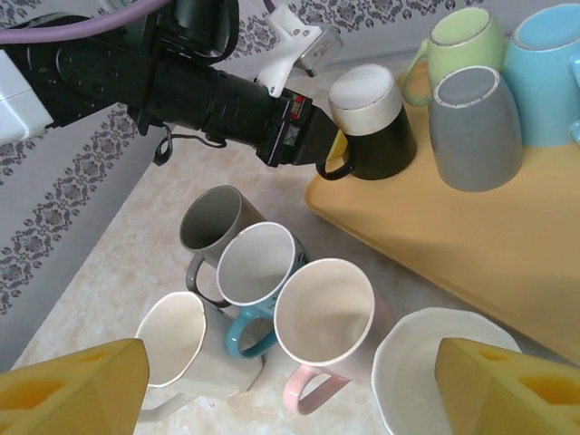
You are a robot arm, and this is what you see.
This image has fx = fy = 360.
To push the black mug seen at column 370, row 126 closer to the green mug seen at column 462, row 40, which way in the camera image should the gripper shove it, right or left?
Right.

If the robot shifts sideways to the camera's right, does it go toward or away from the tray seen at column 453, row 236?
Toward.

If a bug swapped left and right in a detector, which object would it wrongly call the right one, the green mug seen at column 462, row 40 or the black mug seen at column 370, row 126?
The black mug.

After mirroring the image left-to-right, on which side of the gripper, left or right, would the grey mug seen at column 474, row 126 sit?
Left.

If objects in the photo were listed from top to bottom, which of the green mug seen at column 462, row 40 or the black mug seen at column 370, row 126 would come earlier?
The green mug.

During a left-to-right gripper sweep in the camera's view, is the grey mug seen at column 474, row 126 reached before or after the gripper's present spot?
After.

